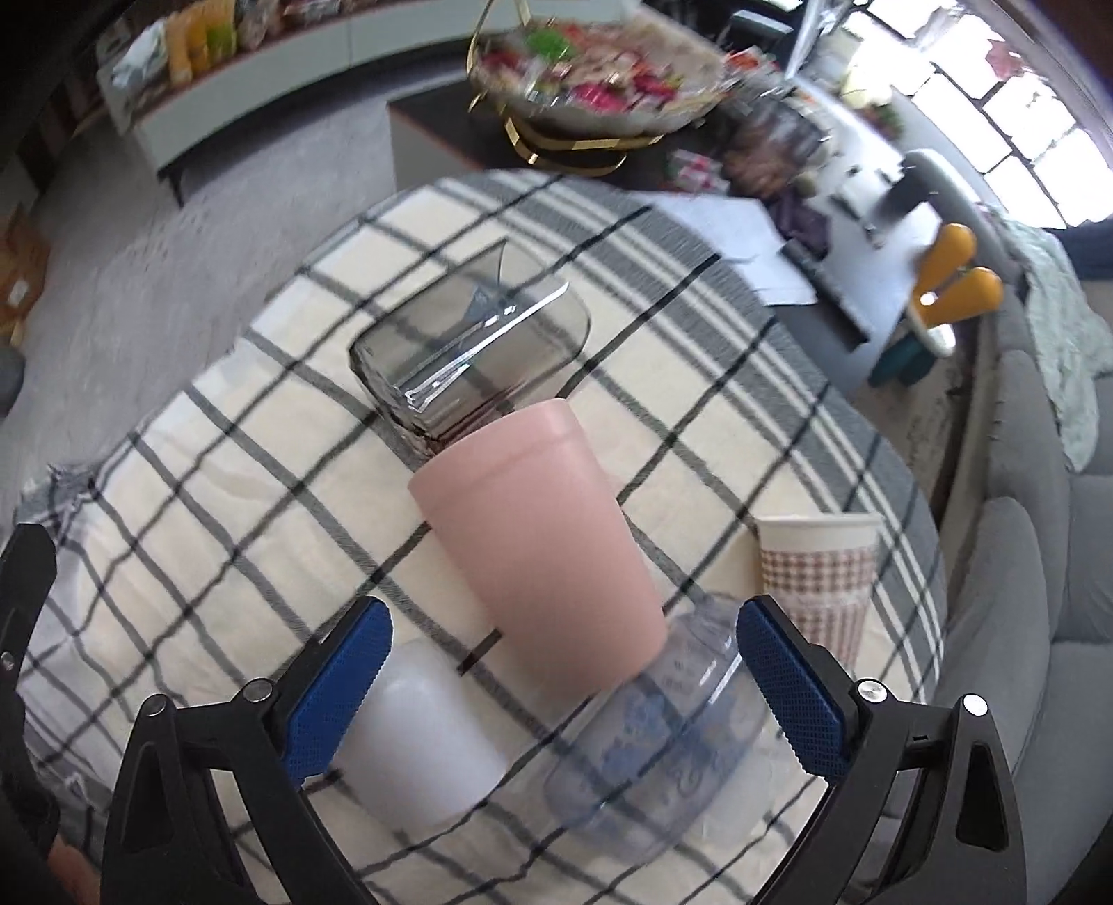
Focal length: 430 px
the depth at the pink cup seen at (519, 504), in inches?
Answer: 5.6 inches
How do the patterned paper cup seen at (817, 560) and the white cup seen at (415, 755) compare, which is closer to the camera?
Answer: The white cup
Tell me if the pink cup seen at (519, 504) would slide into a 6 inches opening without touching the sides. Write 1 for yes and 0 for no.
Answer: 1
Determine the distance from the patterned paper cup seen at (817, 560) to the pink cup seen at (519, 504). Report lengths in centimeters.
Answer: 13.7 centimeters
